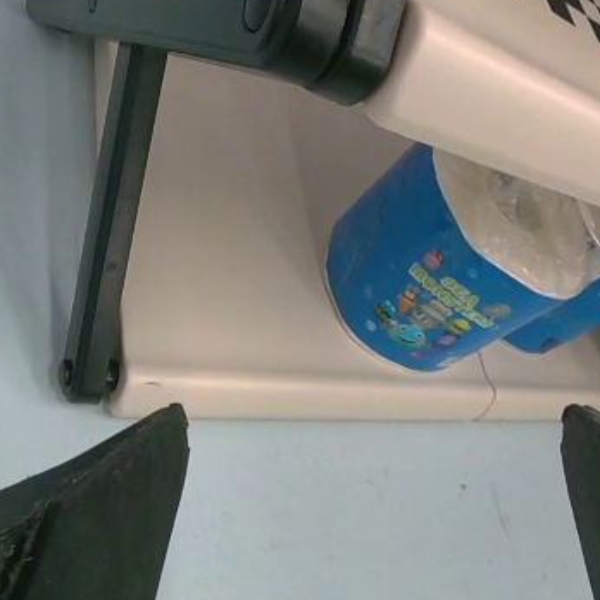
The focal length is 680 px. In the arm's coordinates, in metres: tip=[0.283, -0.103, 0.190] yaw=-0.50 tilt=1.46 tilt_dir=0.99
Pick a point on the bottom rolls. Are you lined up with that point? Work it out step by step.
Bottom rolls: pixel (435, 257)
Spot straight below the gripper: (116, 575)
Offset right in the image ≈ 0.093 m
Offset up in the image ≈ 0.140 m
Image right, in the arm's axes = (cos(yaw), sin(yaw)) = (cos(-0.50), sin(-0.50)) = (0.878, -0.479)
Image up, in the arm's axes = (-sin(yaw), cos(yaw)) = (0.479, 0.878)
Move = offset right × image right + offset up × image up = 0.093 × (0.878, -0.479) + 0.140 × (0.479, 0.878) = (0.149, 0.078) m
New position = tip + move = (0.283, -0.103) + (0.149, 0.078) = (0.432, -0.025) m
Length of the move = √(0.149² + 0.078²) = 0.168 m
Lined up (within 0.02 m)? 0.168 ≥ 0.02, so no
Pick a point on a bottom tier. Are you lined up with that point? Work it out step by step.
Bottom tier: pixel (237, 249)
Spot straight below the gripper: (116, 575)
Offset right in the image ≈ 0.026 m
Offset up in the image ≈ 0.171 m
Image right, in the arm's axes = (cos(yaw), sin(yaw)) = (cos(-0.50), sin(-0.50)) = (0.878, -0.479)
Image up, in the arm's axes = (-sin(yaw), cos(yaw)) = (0.479, 0.878)
Move = offset right × image right + offset up × image up = 0.026 × (0.878, -0.479) + 0.171 × (0.479, 0.878) = (0.105, 0.138) m
New position = tip + move = (0.283, -0.103) + (0.105, 0.138) = (0.388, 0.035) m
Length of the move = √(0.105² + 0.138²) = 0.173 m
Lined up (within 0.02 m)? 0.173 ≥ 0.02, so no
